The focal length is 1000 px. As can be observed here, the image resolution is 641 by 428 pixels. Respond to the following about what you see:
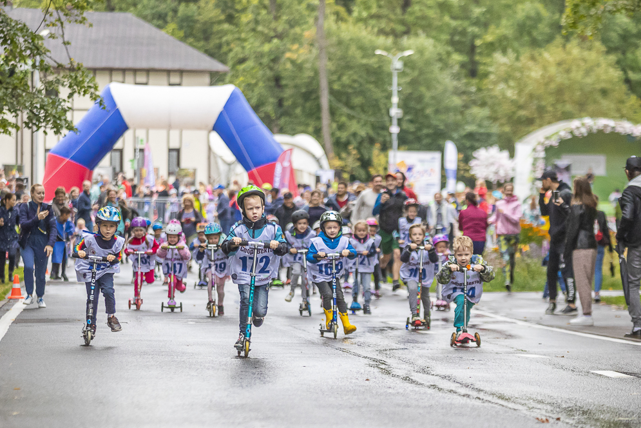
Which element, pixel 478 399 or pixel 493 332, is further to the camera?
pixel 493 332

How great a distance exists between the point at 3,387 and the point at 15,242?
1044 centimetres

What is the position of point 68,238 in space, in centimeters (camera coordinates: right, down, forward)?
(-500, 48, 1974)

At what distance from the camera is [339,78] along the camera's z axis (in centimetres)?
5710

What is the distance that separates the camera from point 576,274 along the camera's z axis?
13639mm

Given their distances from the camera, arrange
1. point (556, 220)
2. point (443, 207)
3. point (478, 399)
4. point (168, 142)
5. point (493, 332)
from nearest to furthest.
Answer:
1. point (478, 399)
2. point (493, 332)
3. point (556, 220)
4. point (443, 207)
5. point (168, 142)

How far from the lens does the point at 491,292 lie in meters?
18.5

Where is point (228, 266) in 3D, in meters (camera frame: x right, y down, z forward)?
(-1.30, 0.74, 14.02)

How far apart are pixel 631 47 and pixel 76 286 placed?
51546 millimetres

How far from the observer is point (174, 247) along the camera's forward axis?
48.5 ft

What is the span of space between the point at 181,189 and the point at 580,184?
21522 millimetres

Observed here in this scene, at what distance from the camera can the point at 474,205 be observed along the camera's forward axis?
17515mm

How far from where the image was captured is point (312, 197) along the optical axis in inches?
712

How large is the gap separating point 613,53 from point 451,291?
53.4 metres

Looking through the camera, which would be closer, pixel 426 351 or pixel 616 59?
pixel 426 351

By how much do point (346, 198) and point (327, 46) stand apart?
1462 inches

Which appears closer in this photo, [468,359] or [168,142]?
[468,359]

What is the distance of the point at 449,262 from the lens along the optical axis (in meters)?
11.4

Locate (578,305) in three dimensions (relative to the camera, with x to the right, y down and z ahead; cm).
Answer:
(428, 151, 1647)

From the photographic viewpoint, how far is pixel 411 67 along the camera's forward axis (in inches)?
2312

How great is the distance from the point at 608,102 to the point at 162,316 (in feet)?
153

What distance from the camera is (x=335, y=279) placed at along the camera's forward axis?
1182 cm

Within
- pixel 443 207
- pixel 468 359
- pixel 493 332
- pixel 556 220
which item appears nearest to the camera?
pixel 468 359
